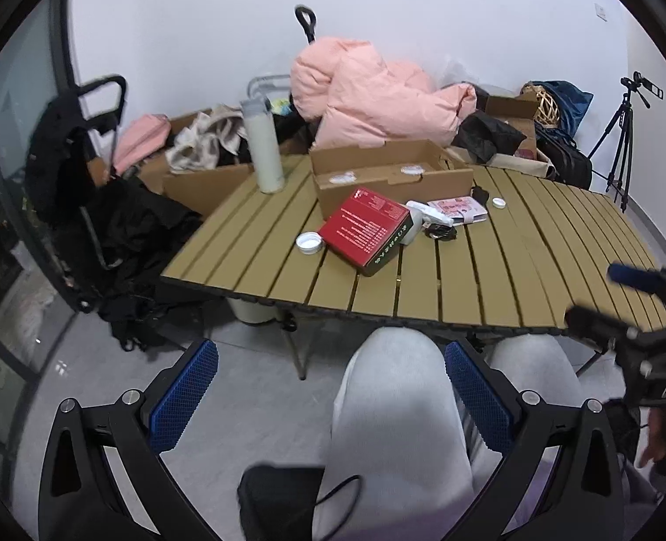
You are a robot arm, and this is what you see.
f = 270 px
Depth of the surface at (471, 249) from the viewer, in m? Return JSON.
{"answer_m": 0.394}
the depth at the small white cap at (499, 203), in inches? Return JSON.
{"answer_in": 18.1}
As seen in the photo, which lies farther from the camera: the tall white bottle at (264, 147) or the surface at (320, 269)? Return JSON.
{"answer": "tall white bottle at (264, 147)"}
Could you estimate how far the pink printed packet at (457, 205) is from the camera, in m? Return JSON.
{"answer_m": 0.452}
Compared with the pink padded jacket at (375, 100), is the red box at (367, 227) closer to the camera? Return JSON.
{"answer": true}
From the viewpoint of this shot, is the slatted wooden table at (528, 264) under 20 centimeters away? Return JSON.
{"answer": false}
